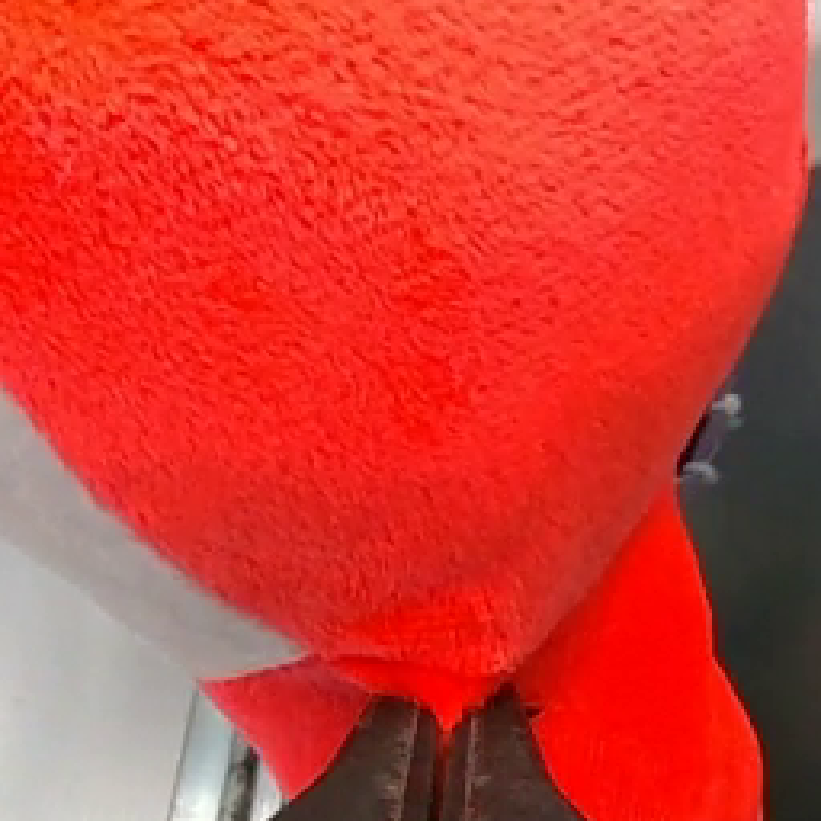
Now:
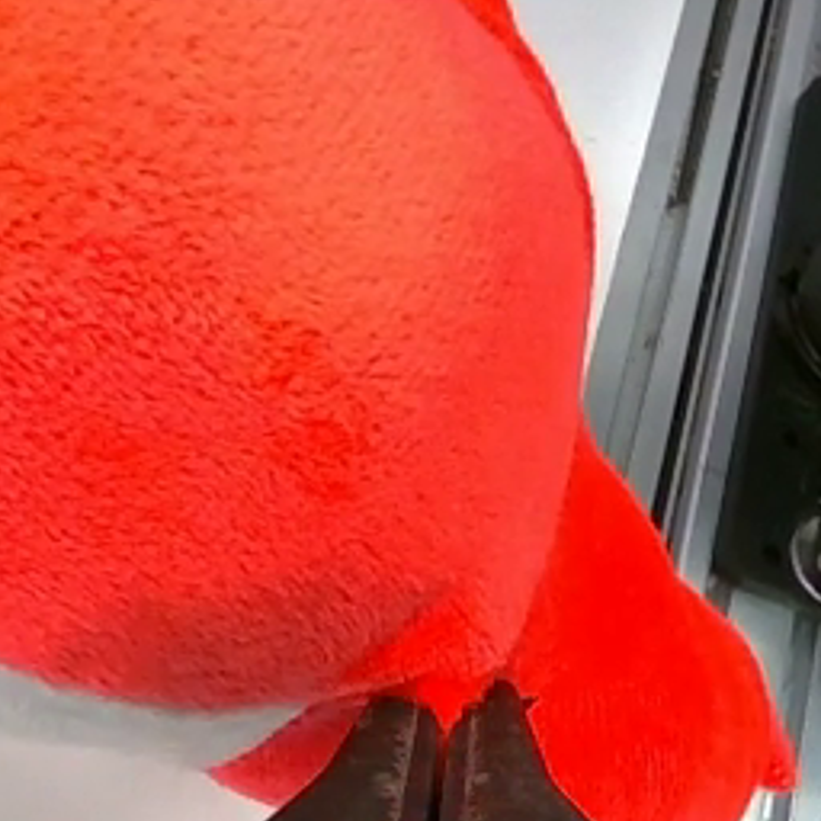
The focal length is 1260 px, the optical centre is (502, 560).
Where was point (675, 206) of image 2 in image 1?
hidden
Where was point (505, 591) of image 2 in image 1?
moved
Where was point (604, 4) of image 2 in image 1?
hidden
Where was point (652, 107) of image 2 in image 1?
hidden
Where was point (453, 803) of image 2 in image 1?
on the gripper
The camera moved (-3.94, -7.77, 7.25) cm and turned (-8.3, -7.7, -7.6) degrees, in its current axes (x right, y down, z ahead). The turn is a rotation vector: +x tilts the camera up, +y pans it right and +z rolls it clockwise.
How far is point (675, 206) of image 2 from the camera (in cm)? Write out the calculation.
In image 1: hidden, so can't triangulate
Depth ≈ 42.1 cm
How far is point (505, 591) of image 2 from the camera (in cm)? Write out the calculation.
In image 1: it moved, so can't triangulate
Depth ≈ 12.5 cm
